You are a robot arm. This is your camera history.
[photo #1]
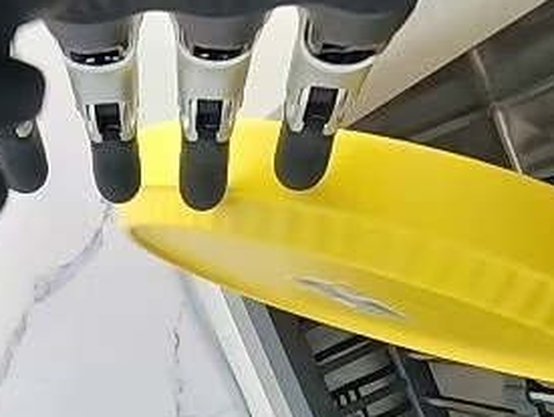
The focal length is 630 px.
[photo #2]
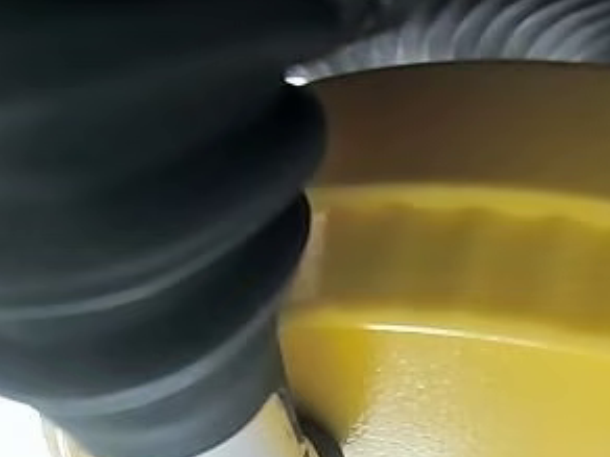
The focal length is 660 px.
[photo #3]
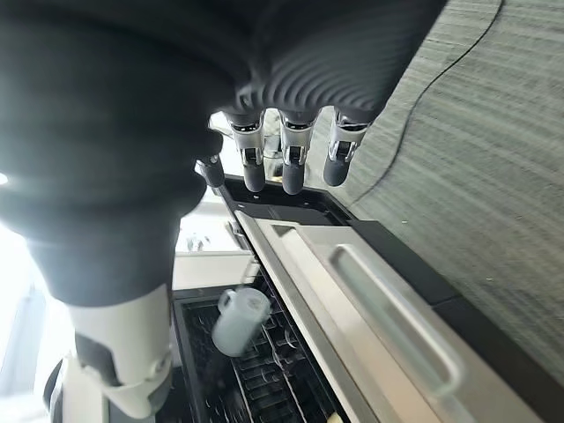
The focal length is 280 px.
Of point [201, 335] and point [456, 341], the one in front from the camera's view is point [456, 341].
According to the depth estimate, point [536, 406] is 171 mm from the camera.
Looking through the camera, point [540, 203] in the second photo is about 74 mm away.
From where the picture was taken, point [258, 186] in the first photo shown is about 180 mm away.
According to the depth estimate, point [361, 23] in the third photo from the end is 109 mm from the camera.
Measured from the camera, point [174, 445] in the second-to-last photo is 76 mm away.
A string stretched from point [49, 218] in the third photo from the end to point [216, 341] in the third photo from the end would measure 174 mm.
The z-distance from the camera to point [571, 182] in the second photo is 74 mm.
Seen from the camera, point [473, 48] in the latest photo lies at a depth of 642 mm.
